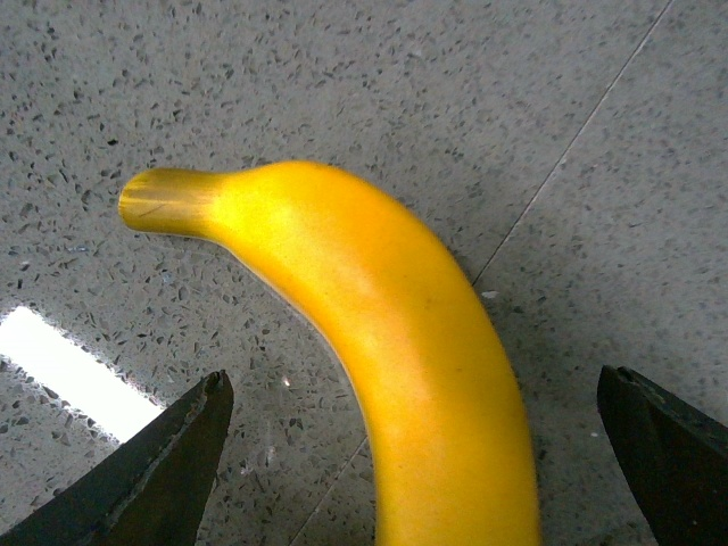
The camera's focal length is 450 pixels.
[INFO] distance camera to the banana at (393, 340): 9.3cm.
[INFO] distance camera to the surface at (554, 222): 13.9cm.
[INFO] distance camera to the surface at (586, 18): 15.5cm.
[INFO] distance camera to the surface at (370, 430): 9.4cm.
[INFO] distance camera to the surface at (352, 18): 14.6cm.
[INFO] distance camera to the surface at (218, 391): 9.2cm.
